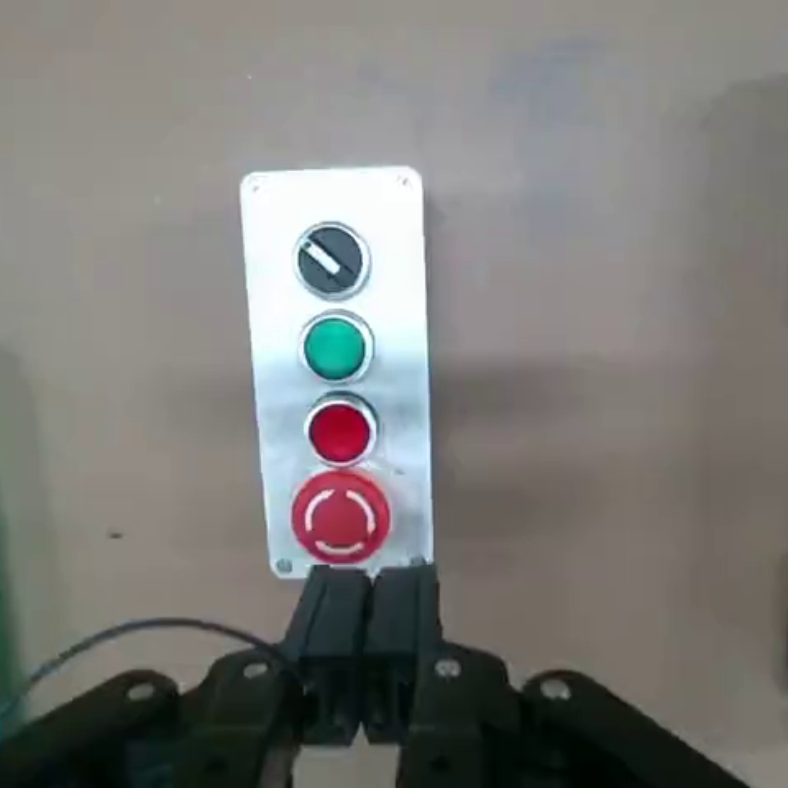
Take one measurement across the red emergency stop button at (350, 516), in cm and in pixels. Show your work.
Physical size ≈ 3.8 cm
Edges: (291, 516), (389, 516)
Apparent size = 389 - 291 = 98 px
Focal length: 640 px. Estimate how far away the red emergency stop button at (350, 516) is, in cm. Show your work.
Depth = focal length × physical size / apparent size = 640 × 3.8 / 98 = 24.8 cm
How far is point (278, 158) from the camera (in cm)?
30.5
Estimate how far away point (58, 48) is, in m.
0.297
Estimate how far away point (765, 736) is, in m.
0.361
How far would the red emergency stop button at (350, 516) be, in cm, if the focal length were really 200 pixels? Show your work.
Depth = focal length × physical size / apparent size = 200 × 3.8 / 98 = 7.8 cm
